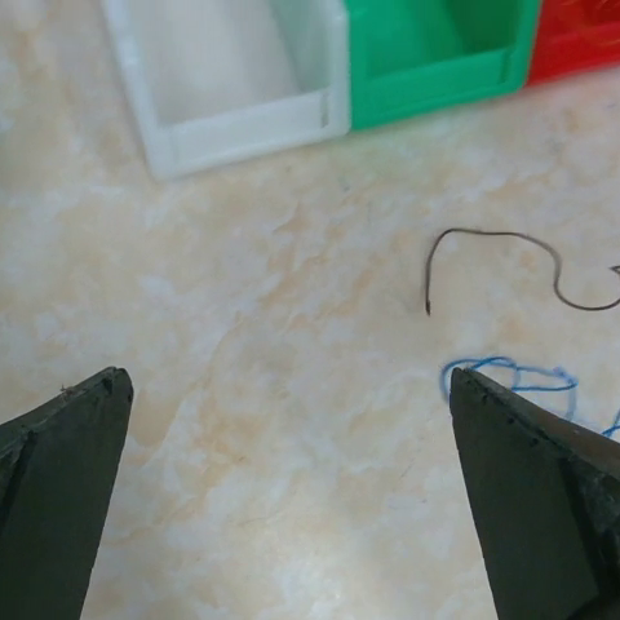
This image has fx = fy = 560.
Seen through the front of a slide of this image, which side holds the red bin at pixel <596, 32>, right or left?
Answer:
right
If one arm comes in from the left edge of the photo and another from the right, which arm is farther from the red bin at pixel <596, 32>, left or right?
Answer:
left
